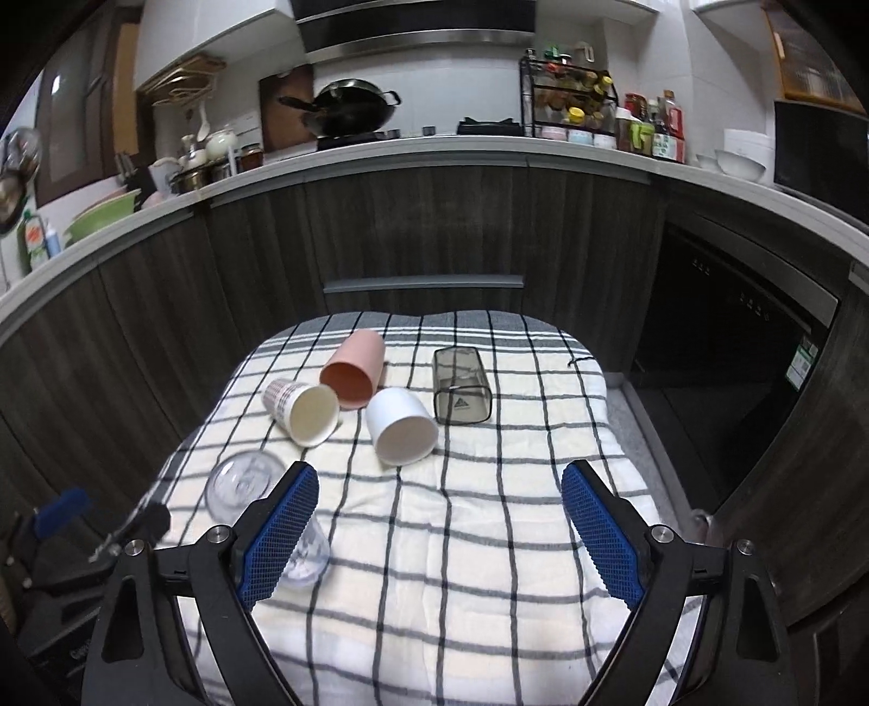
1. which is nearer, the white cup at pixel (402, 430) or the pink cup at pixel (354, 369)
The white cup is the nearer one.
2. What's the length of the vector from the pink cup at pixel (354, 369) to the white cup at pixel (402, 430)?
Roughly 12.9 centimetres.
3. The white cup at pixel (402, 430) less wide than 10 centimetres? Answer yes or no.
Yes
